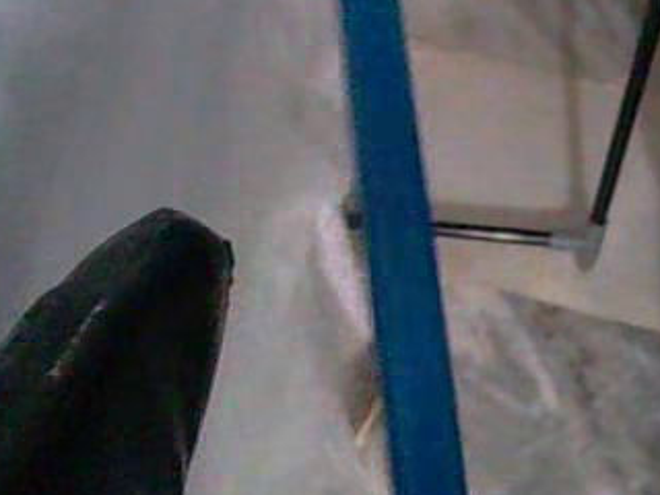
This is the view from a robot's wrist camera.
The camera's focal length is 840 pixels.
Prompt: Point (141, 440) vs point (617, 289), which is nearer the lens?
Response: point (141, 440)

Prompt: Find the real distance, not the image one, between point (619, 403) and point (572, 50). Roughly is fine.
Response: 416 mm

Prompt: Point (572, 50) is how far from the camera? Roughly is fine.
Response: 939 mm

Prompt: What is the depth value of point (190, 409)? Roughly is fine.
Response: 89 mm

